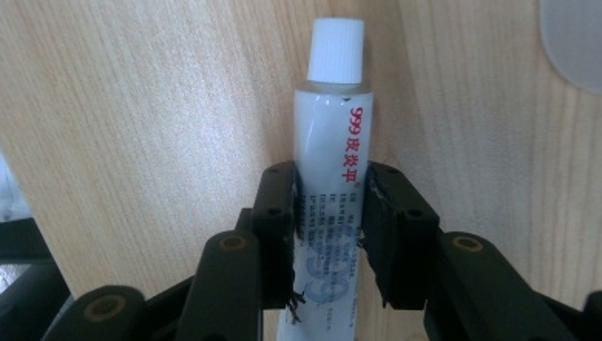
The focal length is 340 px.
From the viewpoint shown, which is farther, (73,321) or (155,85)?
(155,85)

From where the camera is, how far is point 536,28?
0.100 meters

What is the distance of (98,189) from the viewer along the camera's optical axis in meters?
0.114

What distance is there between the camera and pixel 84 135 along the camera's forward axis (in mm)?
108

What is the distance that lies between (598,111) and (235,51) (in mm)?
116

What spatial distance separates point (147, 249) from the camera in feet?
0.397

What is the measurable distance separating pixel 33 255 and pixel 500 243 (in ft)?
1.147

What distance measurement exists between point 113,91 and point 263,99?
47mm

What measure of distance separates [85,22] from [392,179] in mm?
100

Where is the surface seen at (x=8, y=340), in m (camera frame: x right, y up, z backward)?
(-0.218, -0.127, -0.244)

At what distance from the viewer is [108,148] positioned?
4.32 inches

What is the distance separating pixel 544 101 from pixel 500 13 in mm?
31

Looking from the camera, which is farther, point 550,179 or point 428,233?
point 550,179

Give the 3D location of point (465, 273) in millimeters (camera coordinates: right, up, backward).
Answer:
(30, -19, -62)

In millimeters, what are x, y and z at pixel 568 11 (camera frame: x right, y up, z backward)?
(78, 46, -99)

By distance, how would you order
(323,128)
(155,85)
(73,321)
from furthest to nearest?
(155,85)
(323,128)
(73,321)

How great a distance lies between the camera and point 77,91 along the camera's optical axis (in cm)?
10.4

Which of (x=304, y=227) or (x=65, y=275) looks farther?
(x=65, y=275)

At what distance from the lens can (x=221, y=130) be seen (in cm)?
10.8

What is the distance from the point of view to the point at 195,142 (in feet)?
0.359

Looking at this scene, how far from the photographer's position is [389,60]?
10.3 cm

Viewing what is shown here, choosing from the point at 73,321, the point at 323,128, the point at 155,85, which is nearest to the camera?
the point at 73,321

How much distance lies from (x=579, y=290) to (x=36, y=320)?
0.364m
